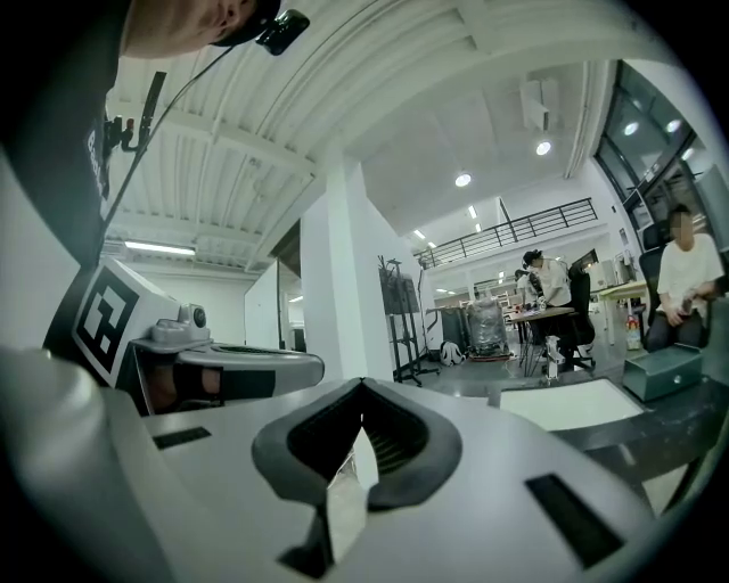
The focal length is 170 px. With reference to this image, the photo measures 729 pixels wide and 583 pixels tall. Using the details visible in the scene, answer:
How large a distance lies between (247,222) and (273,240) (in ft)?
1.620

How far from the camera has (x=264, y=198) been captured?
1.839m

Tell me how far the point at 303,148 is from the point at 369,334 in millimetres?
1753

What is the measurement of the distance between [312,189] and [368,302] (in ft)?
4.633

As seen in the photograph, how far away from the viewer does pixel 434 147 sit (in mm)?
3675

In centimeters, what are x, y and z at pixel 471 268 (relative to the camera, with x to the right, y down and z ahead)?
(357.1, -87.8, 523.0)

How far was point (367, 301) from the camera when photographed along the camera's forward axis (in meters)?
0.996

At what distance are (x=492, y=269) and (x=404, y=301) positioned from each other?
4868 millimetres

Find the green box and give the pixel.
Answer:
(671, 370)

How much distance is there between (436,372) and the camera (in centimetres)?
228.2

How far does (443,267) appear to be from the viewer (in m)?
5.810

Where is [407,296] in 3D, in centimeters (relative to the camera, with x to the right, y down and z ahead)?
(63.4, 3.5, 252.1)

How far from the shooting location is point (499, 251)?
455.7cm

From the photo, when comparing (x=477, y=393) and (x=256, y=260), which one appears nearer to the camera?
(x=477, y=393)

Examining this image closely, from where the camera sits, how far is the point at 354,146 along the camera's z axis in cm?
117.3

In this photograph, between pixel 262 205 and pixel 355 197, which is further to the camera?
pixel 262 205

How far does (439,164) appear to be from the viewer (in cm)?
427.1

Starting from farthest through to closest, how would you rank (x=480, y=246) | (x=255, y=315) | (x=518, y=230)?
(x=480, y=246) → (x=518, y=230) → (x=255, y=315)
